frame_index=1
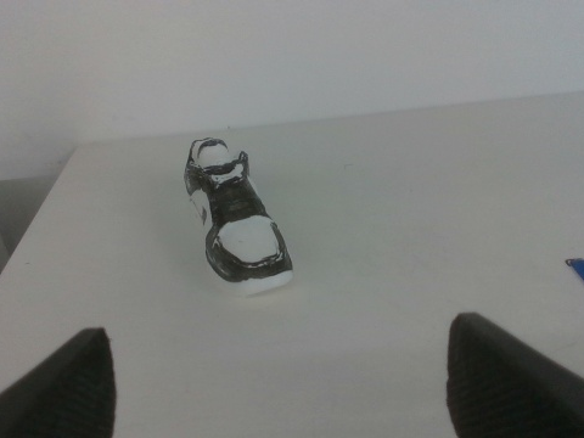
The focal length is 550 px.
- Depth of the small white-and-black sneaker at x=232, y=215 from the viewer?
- Maybe 37.7 cm.
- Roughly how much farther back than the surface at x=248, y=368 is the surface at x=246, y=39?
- 27.6 cm.
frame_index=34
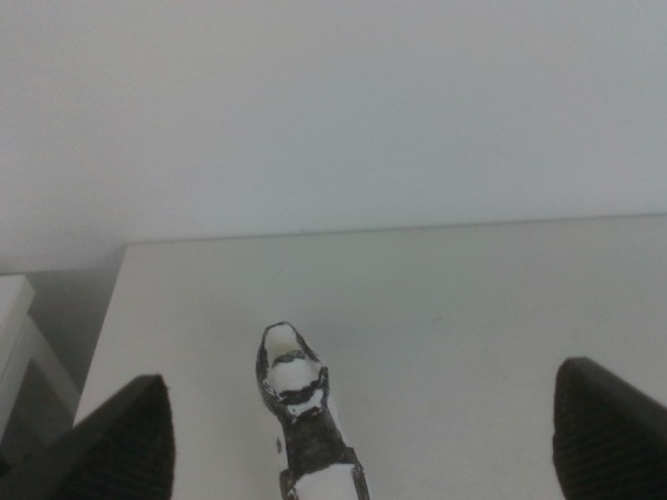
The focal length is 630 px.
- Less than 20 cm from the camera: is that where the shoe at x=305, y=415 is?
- No
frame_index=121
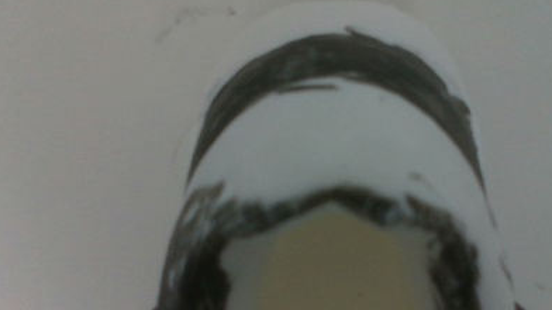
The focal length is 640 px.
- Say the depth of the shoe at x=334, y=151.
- 8.5 cm or so.
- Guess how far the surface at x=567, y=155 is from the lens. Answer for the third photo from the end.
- Its depth is about 54.5 cm.
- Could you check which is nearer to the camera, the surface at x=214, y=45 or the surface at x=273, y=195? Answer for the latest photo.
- The surface at x=273, y=195 is nearer the lens.
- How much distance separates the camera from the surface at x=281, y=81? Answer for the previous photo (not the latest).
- Roughly 54.0 cm from the viewpoint.
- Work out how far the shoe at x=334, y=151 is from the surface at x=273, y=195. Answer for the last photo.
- It's about 1.0 cm.
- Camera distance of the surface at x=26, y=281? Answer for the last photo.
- I'd say 15.0 cm.
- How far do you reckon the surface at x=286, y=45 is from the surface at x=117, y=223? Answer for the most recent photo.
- My estimate is 5.8 cm.
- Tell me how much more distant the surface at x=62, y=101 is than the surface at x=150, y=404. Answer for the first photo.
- It's 31.2 cm farther away.
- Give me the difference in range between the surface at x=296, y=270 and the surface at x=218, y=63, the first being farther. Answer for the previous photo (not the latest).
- It's 8.8 cm deeper.
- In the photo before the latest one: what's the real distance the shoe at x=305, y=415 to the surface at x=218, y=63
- Best guess: 29.8 cm.
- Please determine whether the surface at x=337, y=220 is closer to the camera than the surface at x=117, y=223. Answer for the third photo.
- Yes
